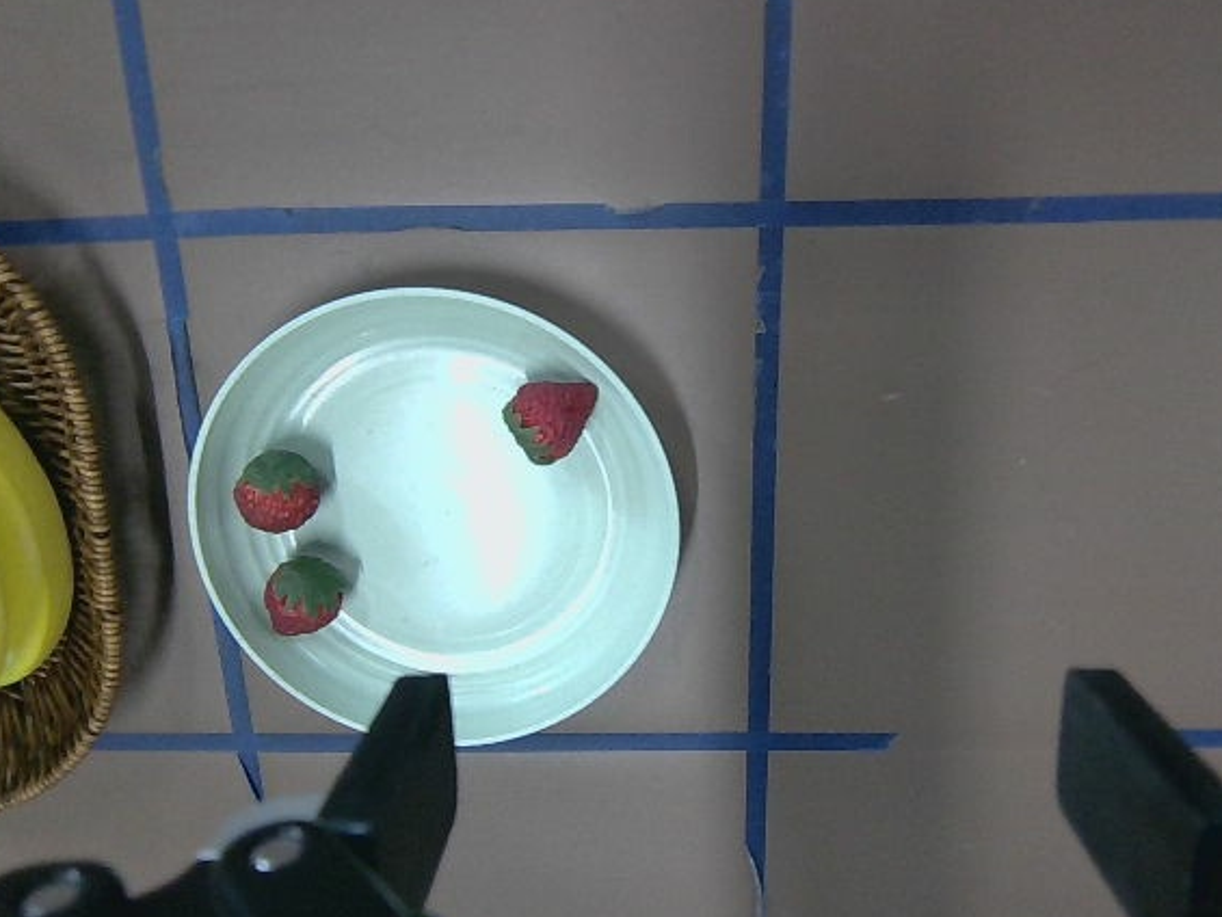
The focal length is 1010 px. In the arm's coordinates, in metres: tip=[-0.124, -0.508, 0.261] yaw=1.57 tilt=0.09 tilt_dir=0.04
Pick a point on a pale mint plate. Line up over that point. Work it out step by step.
Pale mint plate: at (513, 576)
Going straight down, the gripper lands at: (720, 363)
Gap right in the image ~ -0.088 m
Gap up in the image ~ -0.090 m
Image right, in the arm's axes = (cos(yaw), sin(yaw)) = (cos(1.57), sin(1.57)) = (0.001, 1.000)
Image up, in the arm's axes = (-sin(yaw), cos(yaw)) = (-1.000, 0.001)
Move = gap right * image right + gap up * image up = -0.088 * (0.001, 1.000) + (-0.090) * (-1.000, 0.001) = (0.090, -0.088) m
New position = tip + move = (-0.124, -0.508) + (0.090, -0.088) = (-0.034, -0.596) m
Distance to move = sqrt(0.090**2 + (-0.088)**2) = 0.126 m
Lined up before moving (within 0.02 m)? 0.126 >= 0.02, so no
